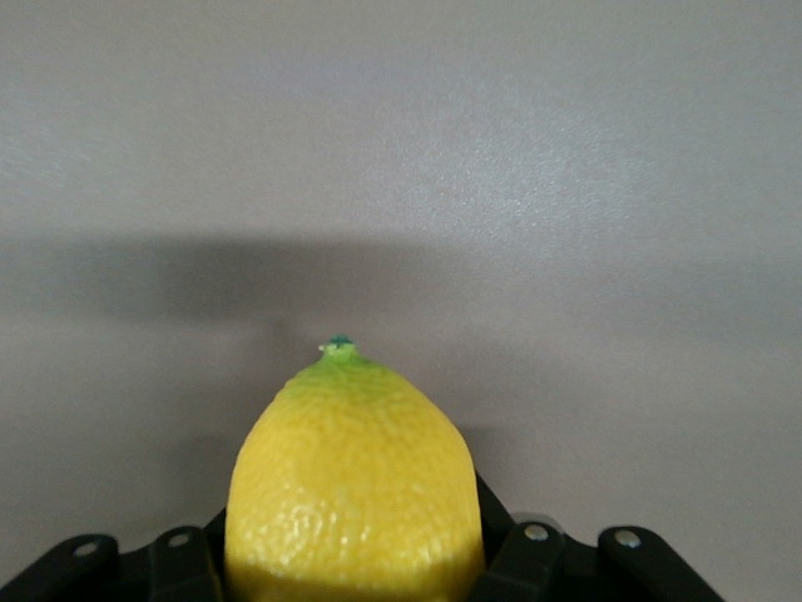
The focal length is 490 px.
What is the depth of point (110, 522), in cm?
18.7
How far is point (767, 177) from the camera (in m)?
0.17
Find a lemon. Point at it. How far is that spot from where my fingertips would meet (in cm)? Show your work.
Where the fingertips would meet: pixel (372, 479), depth ≈ 16.4 cm
Lemon: pixel (355, 504), depth ≈ 9.3 cm
Ahead = object depth - fingertip depth = 9.3 - 16.4 = -7.1 cm
Right of the fingertips ≈ 0.1 cm
Down from the fingertips ≈ -2.1 cm
Straight-line distance = √(ahead² + right² + down²) = √((-7.1)² + 0.1² + (-2.1)²) = 7.4 cm
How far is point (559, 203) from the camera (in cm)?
17.3
